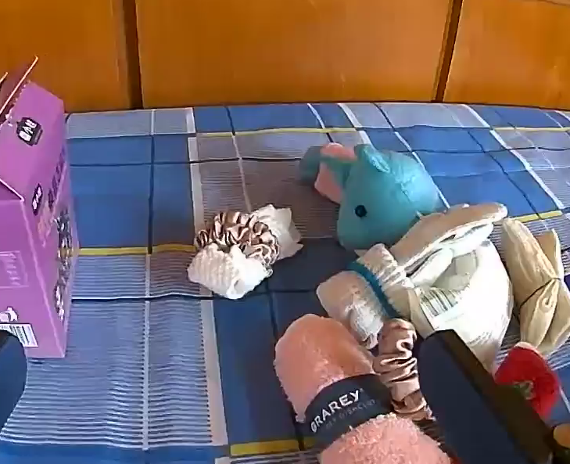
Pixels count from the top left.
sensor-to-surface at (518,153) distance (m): 0.502
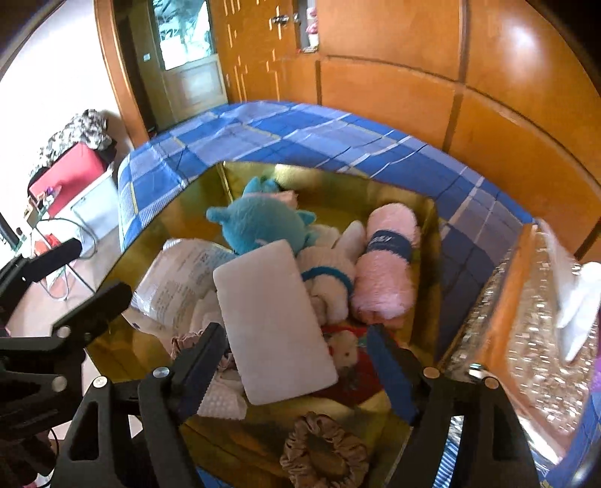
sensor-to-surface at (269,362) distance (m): 0.125
